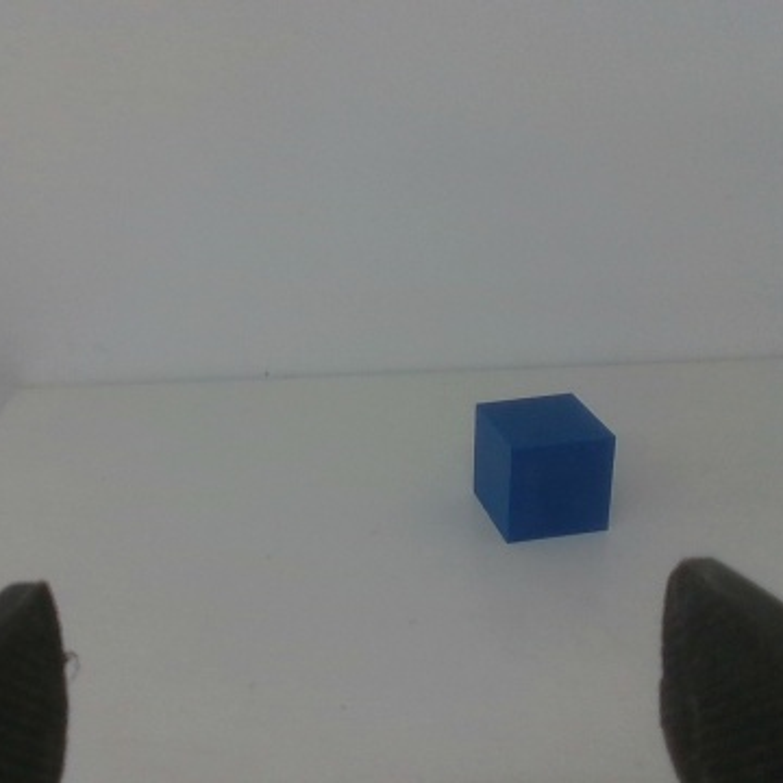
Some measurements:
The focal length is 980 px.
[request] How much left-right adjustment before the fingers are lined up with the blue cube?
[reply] Right by 3.5 inches
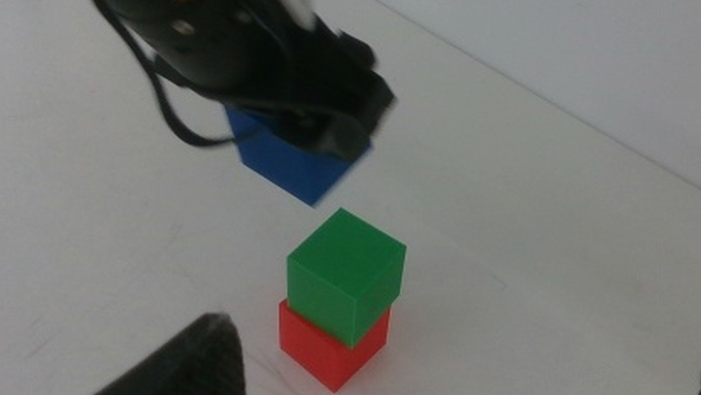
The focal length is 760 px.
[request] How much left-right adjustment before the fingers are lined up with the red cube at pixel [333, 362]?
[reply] Left by 2.8 inches
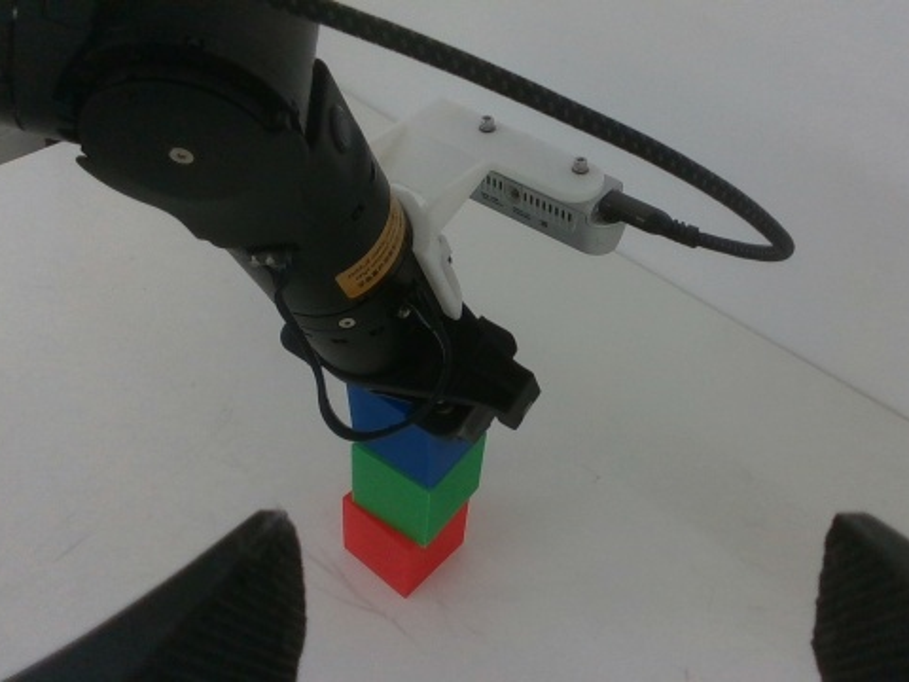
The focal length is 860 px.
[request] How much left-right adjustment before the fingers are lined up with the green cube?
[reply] Left by 2.4 inches
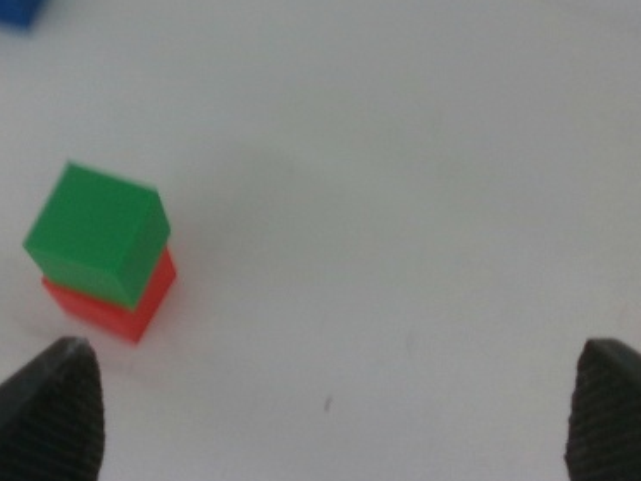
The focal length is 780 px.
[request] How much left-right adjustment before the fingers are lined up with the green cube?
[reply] Left by 4.2 inches
